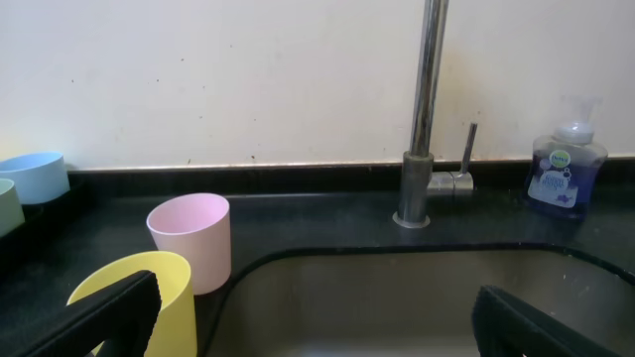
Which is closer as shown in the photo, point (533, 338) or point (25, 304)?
point (533, 338)

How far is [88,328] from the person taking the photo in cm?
6.9

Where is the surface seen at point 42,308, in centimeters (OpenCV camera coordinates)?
(-25.6, 11.9, 30.2)

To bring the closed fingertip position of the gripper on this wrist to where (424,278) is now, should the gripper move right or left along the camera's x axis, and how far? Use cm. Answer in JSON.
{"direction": "right", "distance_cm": 12.0}

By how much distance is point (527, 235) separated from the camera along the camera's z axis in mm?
391

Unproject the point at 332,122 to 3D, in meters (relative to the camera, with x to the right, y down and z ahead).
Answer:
(0.025, -0.086, 0.474)

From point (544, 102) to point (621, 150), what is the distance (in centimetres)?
15.6

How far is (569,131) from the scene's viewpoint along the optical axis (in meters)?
0.429

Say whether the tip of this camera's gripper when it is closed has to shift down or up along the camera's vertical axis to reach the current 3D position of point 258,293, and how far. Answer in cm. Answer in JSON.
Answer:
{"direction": "down", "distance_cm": 8.1}

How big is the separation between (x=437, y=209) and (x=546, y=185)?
0.152 metres

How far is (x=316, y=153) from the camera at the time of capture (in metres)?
0.492

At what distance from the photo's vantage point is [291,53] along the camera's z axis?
1.430ft

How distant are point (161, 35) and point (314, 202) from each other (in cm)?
30.4

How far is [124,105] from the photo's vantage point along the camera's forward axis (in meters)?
0.457

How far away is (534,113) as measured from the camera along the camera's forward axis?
0.476 m

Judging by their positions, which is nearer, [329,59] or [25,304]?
[25,304]

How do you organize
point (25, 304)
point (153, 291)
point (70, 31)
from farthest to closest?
point (70, 31) > point (25, 304) > point (153, 291)

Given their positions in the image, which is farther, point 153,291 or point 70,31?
point 70,31

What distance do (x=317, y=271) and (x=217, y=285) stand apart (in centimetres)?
10.7

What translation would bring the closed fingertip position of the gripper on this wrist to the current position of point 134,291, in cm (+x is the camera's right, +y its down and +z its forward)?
(-4.9, -0.5, -1.0)

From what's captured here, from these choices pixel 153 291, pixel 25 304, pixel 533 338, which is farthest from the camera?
pixel 25 304

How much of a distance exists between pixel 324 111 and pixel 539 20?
0.308m

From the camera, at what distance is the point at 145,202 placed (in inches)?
19.12

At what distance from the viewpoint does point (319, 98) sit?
0.460 m

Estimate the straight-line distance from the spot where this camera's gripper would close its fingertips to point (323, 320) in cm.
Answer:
25.8

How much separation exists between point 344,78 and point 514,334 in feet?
1.353

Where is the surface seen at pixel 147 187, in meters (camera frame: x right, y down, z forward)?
(-0.256, 0.009, 0.492)
